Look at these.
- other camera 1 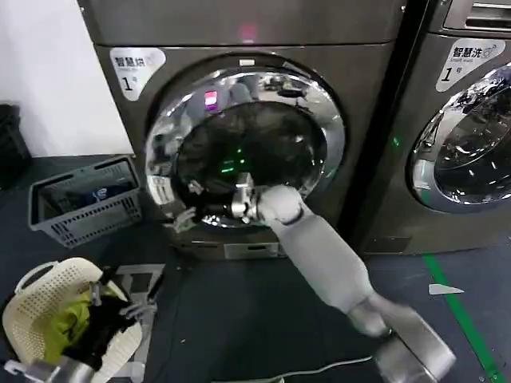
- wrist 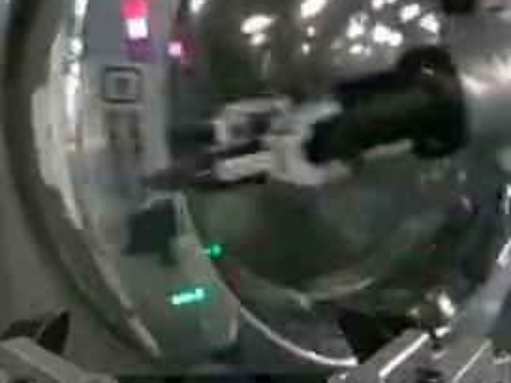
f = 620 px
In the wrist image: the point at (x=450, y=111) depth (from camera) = 365mm.
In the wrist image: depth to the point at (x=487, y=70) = 366mm.
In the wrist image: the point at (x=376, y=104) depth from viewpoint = 372mm.
